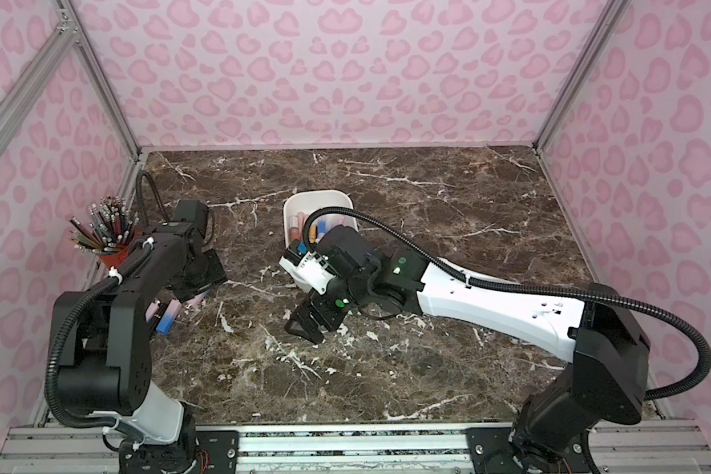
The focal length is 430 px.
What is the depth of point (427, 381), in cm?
83.1
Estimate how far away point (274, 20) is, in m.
0.990
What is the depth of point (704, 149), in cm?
76.8
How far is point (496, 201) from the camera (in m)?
1.116
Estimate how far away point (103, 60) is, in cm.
105.3
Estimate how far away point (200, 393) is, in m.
0.822
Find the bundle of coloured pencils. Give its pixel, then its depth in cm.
(109, 218), 86.9 cm
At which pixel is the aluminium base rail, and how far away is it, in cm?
(278, 463), 74.8 cm
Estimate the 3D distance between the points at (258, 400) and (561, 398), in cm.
52.4
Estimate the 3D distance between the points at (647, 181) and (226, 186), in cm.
97.8
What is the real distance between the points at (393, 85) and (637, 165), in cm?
57.6
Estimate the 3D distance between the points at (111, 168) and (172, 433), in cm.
76.6
